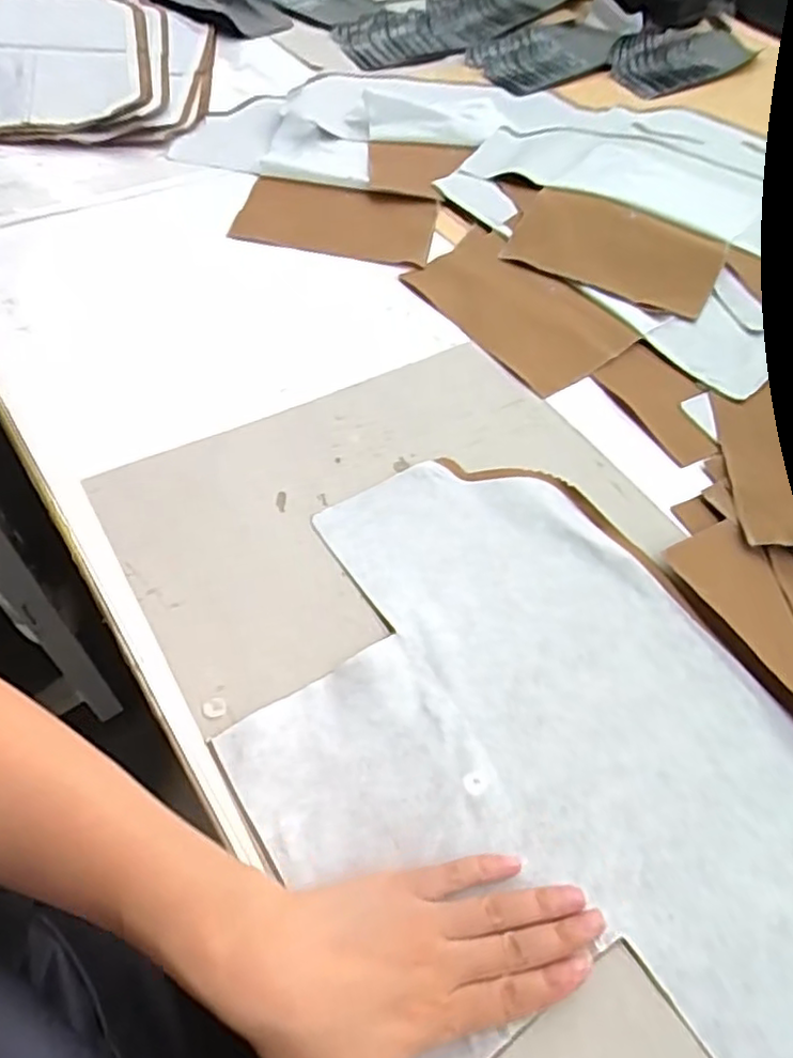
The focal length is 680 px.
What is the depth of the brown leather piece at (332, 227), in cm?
71.8
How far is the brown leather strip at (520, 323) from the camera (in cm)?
65.1
